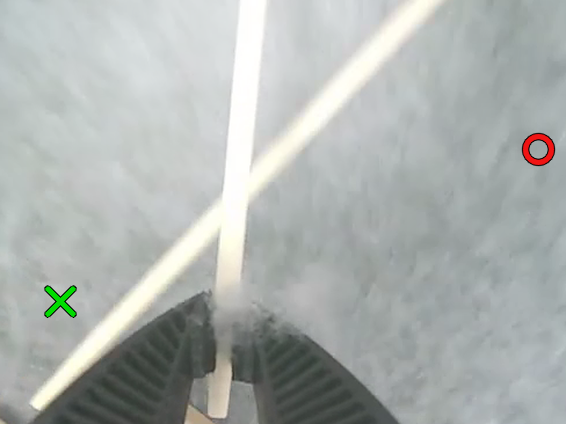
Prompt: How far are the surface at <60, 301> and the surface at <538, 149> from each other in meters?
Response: 0.153 m

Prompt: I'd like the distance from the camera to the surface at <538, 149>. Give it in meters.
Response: 0.170 m

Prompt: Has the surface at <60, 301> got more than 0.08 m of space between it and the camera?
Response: yes

